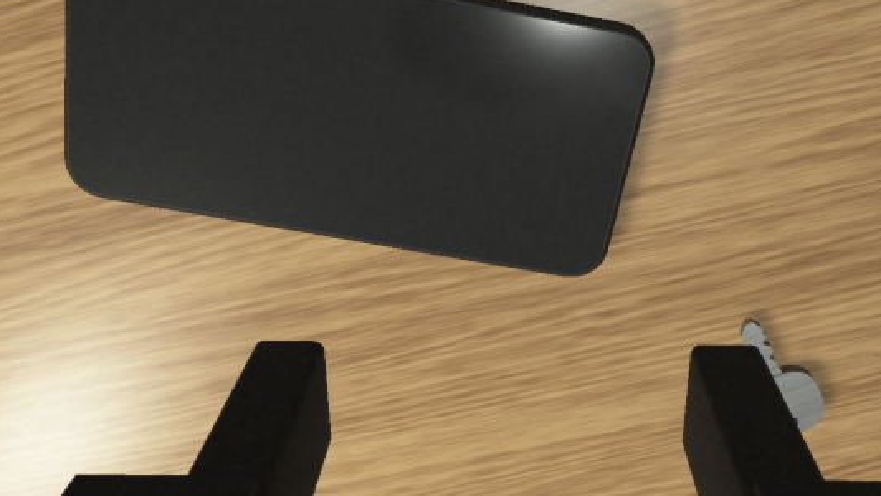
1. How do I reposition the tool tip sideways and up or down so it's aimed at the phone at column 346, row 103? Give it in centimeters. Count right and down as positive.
-4.3, -1.4
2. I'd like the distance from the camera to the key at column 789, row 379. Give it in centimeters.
26.9
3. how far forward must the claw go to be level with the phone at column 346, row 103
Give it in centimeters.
11.4
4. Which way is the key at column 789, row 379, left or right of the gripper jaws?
right
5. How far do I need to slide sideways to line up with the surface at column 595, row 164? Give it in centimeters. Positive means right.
2.3
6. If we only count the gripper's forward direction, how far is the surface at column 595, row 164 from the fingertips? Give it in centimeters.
11.5
